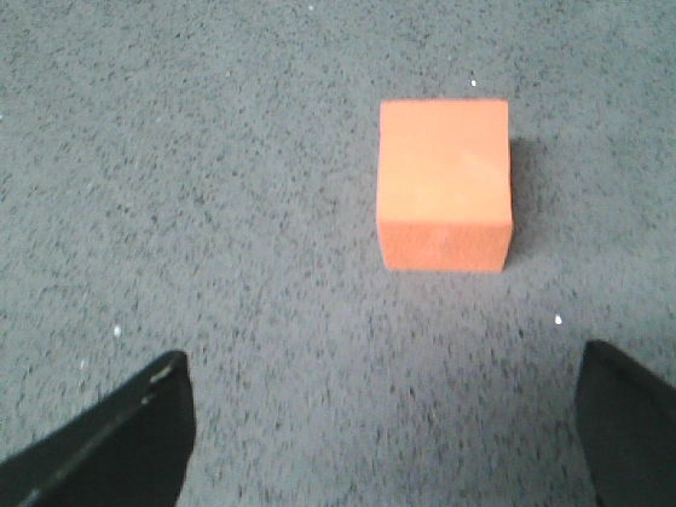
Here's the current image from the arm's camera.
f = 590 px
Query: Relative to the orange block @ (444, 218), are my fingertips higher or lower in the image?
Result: lower
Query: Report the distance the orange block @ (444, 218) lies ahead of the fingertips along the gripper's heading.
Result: 0.140 m
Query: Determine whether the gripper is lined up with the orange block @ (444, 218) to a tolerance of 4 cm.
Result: yes
